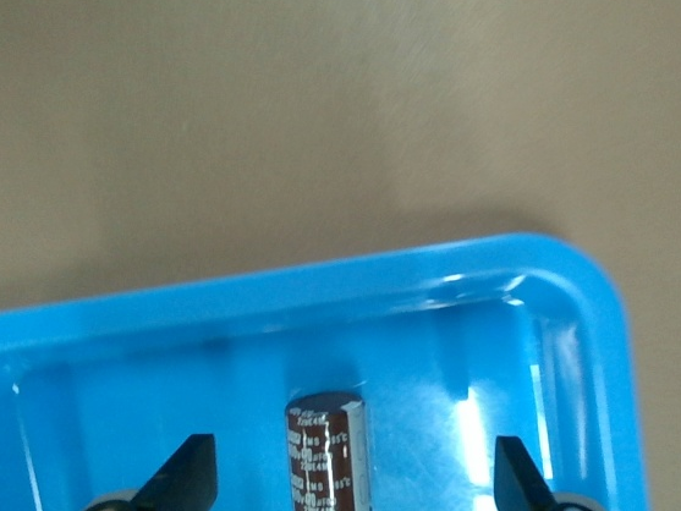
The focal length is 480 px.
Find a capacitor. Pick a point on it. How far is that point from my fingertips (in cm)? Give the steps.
Where the fingertips would meet: at (355, 461), depth: about 16.4 cm
Capacitor: at (324, 468), depth: about 16.4 cm
Forward = object depth - fingertip depth = 16.4 - 16.4 = 0.0 cm
Right of the fingertips: about -1.1 cm
Down from the fingertips: about 0.2 cm
Distance = sqrt(forward^2 + right^2 + down^2) = sqrt(0.0^2 + (-1.1)^2 + 0.2^2) = 1.1 cm
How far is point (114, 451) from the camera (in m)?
0.194
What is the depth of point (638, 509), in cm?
16.0
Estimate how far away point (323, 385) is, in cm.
19.0
